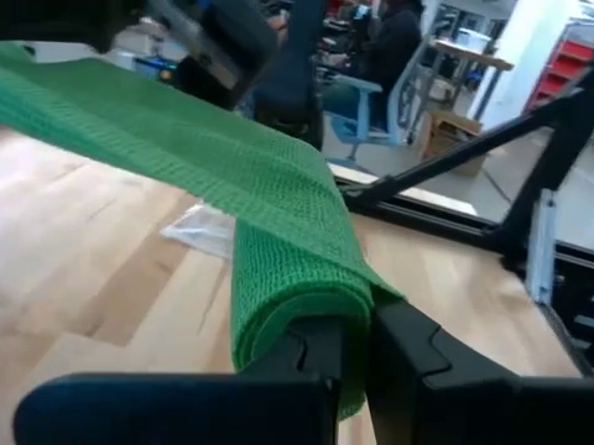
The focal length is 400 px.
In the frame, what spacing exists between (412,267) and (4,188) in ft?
1.514

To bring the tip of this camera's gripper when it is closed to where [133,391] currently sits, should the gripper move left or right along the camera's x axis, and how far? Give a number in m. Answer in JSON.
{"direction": "left", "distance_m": 0.027}

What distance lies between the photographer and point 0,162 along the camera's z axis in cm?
46.5

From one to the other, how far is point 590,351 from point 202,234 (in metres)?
0.627

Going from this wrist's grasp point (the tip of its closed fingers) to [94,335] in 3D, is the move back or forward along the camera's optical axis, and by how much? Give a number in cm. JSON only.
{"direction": "forward", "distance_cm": 18.5}

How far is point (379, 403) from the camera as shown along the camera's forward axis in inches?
3.06

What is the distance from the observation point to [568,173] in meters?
0.515

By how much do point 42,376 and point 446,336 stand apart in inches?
10.92

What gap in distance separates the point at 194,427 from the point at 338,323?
1.74 inches

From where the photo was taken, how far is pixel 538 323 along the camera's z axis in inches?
17.75

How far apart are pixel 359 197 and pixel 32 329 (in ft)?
1.371

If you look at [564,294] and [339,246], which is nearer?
[339,246]

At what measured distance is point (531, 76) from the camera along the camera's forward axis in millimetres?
3791

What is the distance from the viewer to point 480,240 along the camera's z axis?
0.581m

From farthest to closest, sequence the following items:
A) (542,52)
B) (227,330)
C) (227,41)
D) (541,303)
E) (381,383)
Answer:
(542,52) → (541,303) → (227,330) → (227,41) → (381,383)

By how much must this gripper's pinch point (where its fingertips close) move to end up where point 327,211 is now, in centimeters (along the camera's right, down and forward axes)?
(-0.5, -2.3, 0.0)

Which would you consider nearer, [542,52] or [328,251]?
[328,251]

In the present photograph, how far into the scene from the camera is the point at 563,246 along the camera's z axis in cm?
61.6

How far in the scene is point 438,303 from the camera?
0.437m

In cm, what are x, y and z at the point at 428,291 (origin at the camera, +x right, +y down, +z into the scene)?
(15.1, 7.9, 45.5)

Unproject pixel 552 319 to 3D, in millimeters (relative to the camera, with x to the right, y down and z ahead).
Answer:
(304, 116, 463)

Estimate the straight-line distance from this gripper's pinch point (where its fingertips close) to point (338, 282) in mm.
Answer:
29

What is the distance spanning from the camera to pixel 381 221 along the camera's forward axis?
0.582 m

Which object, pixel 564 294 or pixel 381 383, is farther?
pixel 564 294

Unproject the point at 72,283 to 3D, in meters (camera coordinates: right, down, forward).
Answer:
(-0.184, 0.050, 0.332)

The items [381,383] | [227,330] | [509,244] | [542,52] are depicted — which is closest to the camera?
[381,383]

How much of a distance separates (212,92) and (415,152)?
3.608 m
